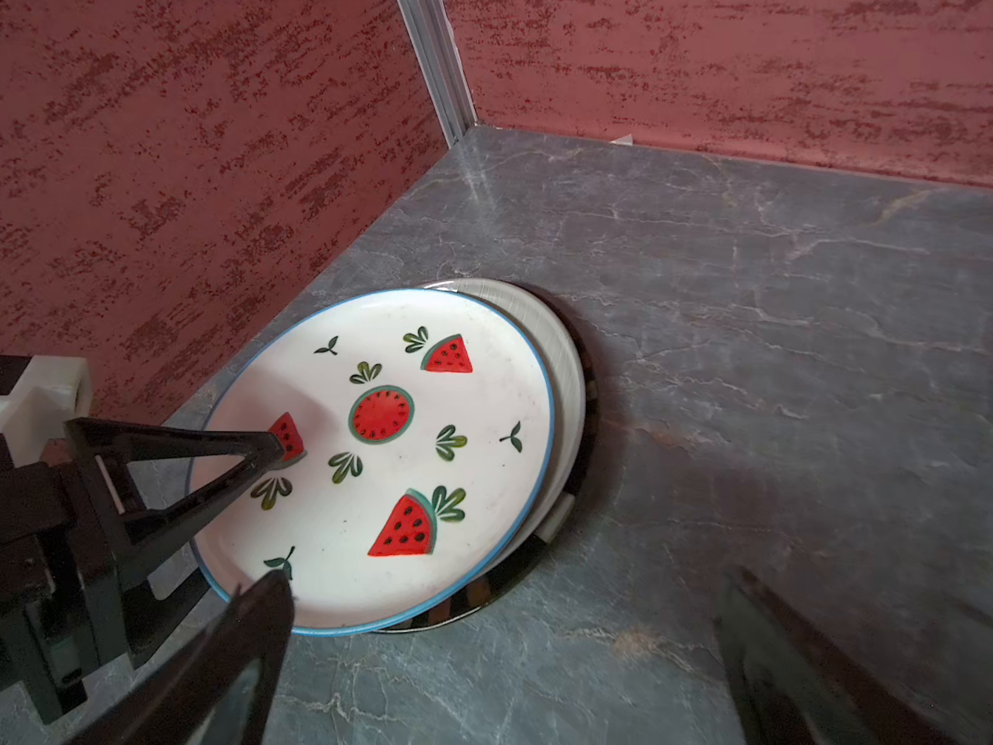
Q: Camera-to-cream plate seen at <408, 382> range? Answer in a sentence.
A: It's about 29.2 cm away.
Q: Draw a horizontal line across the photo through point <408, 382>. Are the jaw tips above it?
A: No.
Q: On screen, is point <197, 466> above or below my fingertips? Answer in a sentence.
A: Point <197, 466> appears above the fingertips in the picture.
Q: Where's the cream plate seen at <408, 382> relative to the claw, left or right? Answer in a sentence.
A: The answer is left.
